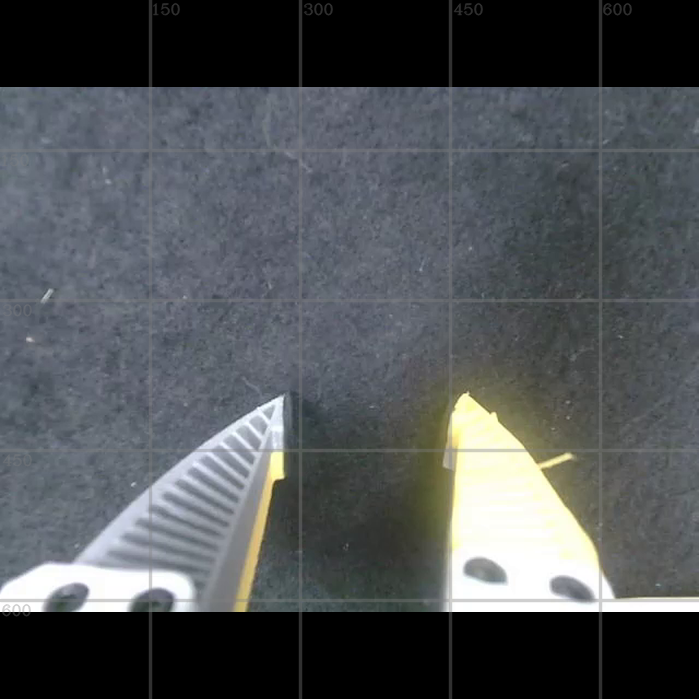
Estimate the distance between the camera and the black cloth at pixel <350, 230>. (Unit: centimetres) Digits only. 11.8
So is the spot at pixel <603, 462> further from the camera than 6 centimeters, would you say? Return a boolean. True
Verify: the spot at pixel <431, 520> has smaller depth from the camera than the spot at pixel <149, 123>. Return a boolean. False
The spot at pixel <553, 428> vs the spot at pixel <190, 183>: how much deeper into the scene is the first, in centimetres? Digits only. 2.3
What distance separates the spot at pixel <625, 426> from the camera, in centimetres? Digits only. 13.8
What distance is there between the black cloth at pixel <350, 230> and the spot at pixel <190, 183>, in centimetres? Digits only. 3.8
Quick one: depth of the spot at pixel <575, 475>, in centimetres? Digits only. 13.9
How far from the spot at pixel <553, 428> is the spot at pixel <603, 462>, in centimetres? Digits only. 1.9
